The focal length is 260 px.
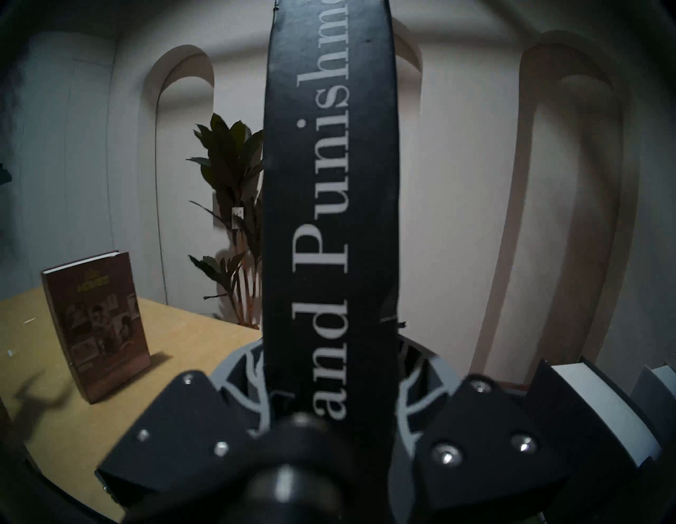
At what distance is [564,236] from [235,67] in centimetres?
223.4

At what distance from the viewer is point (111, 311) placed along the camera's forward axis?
1.468ft

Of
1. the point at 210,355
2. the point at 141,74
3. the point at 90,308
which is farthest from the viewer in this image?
the point at 141,74

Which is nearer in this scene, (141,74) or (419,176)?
(419,176)

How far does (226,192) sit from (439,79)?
1.29 metres

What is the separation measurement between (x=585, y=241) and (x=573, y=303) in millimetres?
391

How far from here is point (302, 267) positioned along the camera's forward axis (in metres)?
0.08

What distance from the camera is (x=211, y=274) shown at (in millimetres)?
1534

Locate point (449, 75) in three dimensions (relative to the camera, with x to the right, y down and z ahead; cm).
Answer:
(57.4, -94.3, 114.9)

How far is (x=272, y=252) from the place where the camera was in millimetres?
81

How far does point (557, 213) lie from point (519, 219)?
0.746 feet

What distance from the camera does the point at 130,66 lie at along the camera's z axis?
161.4 centimetres

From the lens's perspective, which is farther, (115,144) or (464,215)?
(115,144)

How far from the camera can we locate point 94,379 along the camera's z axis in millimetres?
405

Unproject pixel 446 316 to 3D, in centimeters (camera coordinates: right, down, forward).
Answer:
(63.8, 30.6, 143.8)

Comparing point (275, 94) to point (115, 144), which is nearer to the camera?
point (275, 94)

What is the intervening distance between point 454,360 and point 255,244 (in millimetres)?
1393

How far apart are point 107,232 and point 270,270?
9.181 ft

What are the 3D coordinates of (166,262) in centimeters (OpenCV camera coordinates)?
(-152.0, 0.0, 220.5)

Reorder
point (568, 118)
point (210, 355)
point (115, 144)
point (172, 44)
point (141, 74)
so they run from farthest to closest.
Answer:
1. point (115, 144)
2. point (141, 74)
3. point (172, 44)
4. point (568, 118)
5. point (210, 355)

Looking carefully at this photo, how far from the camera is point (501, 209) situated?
4.031 ft

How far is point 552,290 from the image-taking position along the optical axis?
1.40 m

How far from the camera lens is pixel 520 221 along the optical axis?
4.515 feet
